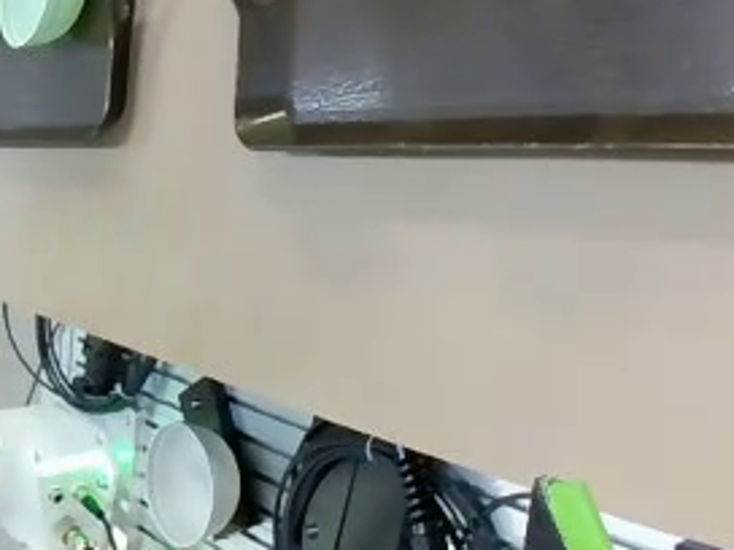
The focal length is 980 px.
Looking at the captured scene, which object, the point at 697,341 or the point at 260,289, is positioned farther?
the point at 260,289

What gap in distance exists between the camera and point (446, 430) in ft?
1.693

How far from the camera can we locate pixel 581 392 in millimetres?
454

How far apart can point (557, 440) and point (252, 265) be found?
259mm

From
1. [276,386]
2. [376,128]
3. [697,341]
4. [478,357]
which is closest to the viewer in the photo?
[697,341]

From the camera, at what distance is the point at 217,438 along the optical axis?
0.852 metres

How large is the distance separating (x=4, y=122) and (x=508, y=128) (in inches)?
25.74

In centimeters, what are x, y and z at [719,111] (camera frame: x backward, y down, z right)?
(-39.7, -6.7, 15.1)

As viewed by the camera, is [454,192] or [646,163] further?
[454,192]

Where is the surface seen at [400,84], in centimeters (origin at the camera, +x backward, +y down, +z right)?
(-53.4, -10.4, 2.0)

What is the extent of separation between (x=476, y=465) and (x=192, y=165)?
0.320m

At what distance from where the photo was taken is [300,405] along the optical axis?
0.603 meters

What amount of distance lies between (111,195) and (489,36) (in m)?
0.404

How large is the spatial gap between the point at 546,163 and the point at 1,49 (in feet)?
2.291

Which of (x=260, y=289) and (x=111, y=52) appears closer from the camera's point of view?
(x=260, y=289)

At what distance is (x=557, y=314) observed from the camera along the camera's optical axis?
46.5 centimetres

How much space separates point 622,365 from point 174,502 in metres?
0.543

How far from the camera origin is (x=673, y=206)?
1.374 ft

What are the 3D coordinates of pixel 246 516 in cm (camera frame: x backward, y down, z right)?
(-87.9, 22.2, -10.6)

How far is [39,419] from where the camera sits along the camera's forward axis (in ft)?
3.382

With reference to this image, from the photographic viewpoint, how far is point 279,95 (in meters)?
0.609

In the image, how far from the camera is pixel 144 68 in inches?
29.43

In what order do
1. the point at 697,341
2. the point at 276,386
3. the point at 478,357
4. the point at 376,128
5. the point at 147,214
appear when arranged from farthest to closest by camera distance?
the point at 147,214 → the point at 276,386 → the point at 376,128 → the point at 478,357 → the point at 697,341
